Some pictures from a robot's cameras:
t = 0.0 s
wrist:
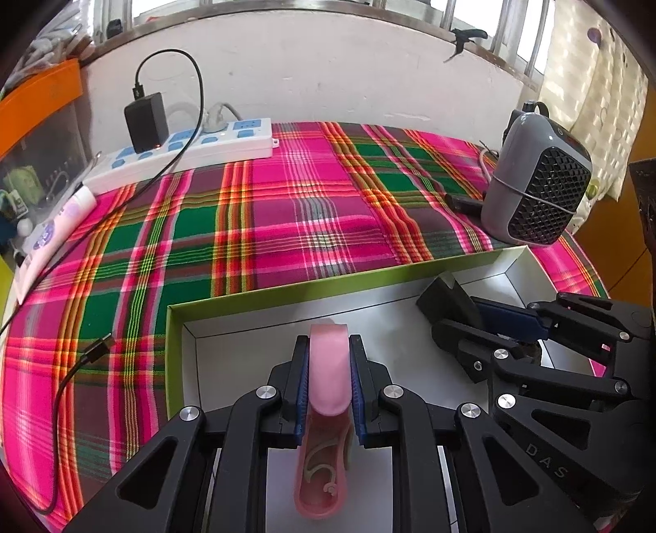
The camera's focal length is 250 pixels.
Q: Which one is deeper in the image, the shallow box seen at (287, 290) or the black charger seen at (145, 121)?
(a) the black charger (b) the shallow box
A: a
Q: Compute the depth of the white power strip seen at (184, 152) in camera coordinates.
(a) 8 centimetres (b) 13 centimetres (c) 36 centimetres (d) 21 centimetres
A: d
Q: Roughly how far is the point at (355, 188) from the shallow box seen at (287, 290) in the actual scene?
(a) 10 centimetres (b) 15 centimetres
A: b
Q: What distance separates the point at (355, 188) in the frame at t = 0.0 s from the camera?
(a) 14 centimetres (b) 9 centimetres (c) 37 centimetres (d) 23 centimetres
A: d
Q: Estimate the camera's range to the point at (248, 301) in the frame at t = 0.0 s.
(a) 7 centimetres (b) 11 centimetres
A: b
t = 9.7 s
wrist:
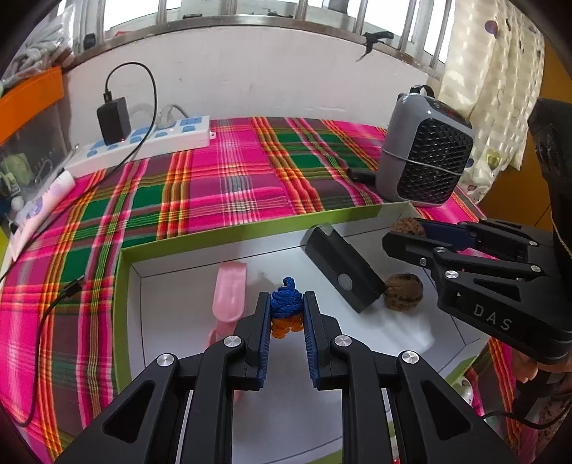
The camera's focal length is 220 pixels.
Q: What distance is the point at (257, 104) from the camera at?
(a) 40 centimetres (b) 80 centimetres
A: a
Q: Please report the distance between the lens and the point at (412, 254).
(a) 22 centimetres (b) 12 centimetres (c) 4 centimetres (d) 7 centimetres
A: b
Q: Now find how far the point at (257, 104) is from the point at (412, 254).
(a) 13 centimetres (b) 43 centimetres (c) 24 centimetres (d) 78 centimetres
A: b
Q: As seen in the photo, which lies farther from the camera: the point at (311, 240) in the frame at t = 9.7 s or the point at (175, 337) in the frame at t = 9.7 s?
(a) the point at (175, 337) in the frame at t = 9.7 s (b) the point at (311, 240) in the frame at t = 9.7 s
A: b
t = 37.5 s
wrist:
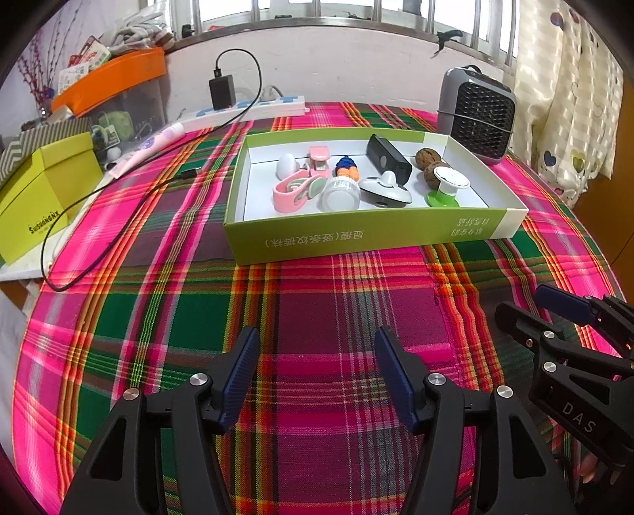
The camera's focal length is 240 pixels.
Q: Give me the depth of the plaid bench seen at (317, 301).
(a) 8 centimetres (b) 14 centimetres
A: b
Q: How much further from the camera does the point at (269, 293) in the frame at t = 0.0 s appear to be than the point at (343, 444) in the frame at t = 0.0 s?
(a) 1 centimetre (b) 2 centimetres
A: b
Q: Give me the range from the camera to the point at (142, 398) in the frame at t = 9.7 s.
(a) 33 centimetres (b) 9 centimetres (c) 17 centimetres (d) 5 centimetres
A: d
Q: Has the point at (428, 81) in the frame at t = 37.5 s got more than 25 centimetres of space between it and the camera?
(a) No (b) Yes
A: b
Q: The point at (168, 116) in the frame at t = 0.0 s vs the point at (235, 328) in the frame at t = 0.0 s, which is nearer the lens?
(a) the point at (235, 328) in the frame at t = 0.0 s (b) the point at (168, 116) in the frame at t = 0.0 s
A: a
